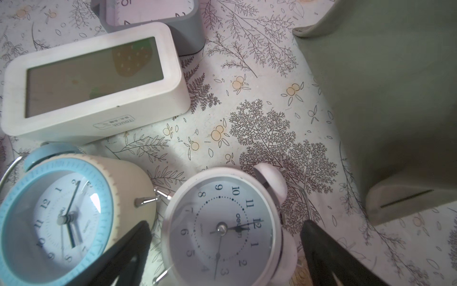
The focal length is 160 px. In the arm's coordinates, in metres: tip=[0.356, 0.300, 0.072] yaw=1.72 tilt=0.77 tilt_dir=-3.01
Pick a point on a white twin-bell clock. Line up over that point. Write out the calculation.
White twin-bell clock: pixel (220, 230)
Where the gripper would land: (226, 228)
Error right in the image ≈ -0.004 m
Error up in the image ≈ -0.001 m
Image right, in the arm's axes = (cos(yaw), sin(yaw)) = (cos(1.72), sin(1.72)) = (-0.149, 0.989)
Image up, in the arm's axes = (-sin(yaw), cos(yaw)) = (-0.989, -0.149)
Move = error right · image right + error up · image up = -0.004 · (-0.149, 0.989) + (-0.001) · (-0.989, -0.149) = (0.002, -0.004) m
New position = tip + move = (0.356, 0.300) + (0.002, -0.004) = (0.358, 0.296) m
Length of the move = √(0.002² + (-0.004)²) = 0.004 m
Lined up before the move (within 0.02 m)? 0.004 < 0.02, so yes
